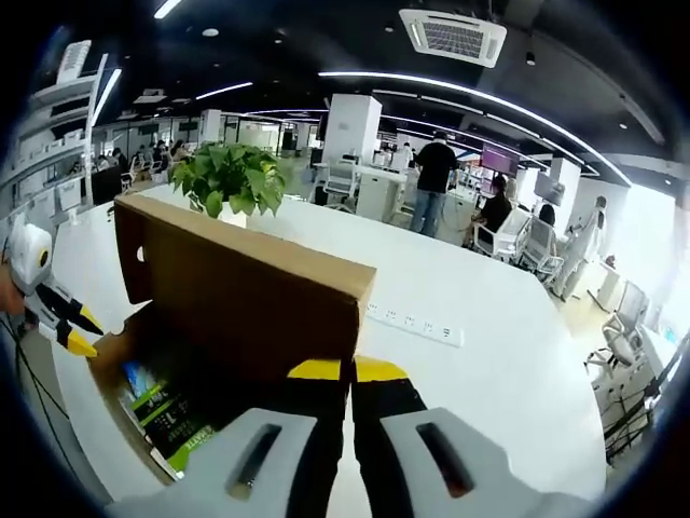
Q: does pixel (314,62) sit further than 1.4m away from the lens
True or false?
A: true
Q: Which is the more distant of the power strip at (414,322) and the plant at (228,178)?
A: plant
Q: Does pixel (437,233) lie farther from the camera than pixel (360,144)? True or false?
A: false
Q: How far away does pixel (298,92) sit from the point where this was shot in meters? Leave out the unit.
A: 4.59
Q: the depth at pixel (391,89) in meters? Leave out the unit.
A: 4.08
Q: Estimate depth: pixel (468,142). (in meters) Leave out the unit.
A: 4.91
